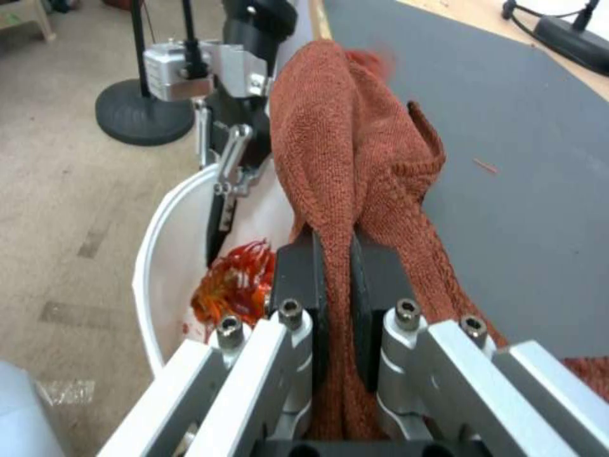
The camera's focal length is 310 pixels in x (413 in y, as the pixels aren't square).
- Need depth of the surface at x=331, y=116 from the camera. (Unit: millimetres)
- 134 mm
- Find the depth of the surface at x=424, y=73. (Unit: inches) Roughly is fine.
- 12 in
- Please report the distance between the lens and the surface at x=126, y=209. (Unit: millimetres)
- 1106 mm
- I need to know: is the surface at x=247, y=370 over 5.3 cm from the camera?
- Yes
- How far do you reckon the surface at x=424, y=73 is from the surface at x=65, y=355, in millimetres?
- 952 mm
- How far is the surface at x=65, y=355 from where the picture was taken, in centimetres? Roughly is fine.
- 79 cm
